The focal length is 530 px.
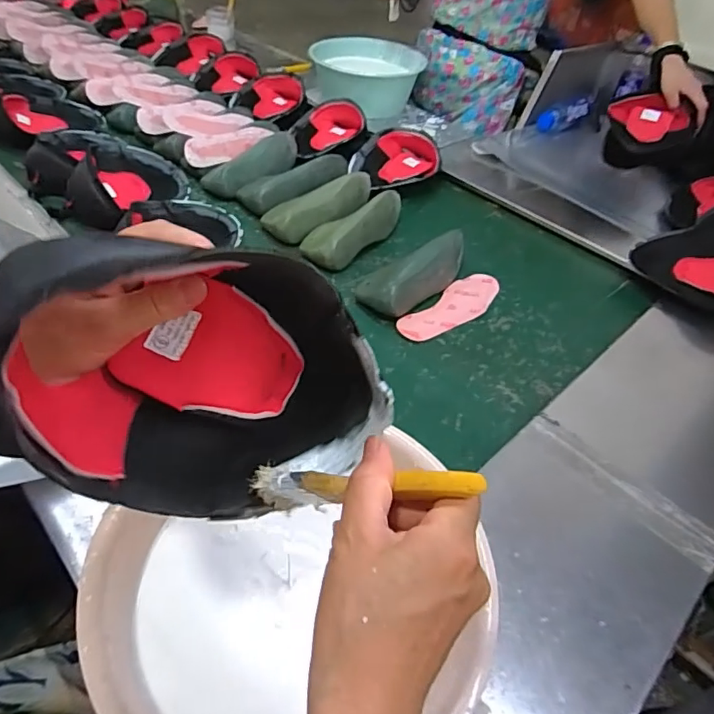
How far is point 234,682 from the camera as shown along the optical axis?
1.325 ft

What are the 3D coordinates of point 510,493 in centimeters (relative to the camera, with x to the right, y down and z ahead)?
(17.9, 16.0, 63.3)

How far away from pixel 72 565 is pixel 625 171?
55.91 inches

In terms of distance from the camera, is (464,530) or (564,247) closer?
(464,530)

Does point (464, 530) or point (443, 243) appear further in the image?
point (443, 243)

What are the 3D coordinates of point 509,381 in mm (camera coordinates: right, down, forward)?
(227, 37, 806)

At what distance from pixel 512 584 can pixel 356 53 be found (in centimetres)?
151.1

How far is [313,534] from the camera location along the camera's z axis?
48.4 centimetres

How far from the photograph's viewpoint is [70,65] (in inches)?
52.32

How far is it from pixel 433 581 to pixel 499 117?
155.8cm

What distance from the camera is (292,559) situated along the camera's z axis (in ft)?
1.54

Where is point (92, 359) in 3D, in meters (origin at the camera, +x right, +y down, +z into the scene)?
(-0.147, 0.001, 0.289)

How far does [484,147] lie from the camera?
1365 millimetres

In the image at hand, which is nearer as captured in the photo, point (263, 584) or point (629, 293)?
point (263, 584)

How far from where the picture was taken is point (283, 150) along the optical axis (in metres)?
1.17

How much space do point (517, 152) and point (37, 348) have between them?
4.449 feet

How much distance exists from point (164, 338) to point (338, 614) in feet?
0.59

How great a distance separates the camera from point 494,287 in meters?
0.98

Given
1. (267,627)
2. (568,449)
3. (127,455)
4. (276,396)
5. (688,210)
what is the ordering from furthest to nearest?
(688,210) > (568,449) > (267,627) > (276,396) > (127,455)

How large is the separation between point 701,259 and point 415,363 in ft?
2.07

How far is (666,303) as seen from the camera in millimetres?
976

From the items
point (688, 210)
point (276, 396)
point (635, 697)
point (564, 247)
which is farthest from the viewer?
point (688, 210)

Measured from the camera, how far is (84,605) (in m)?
0.37
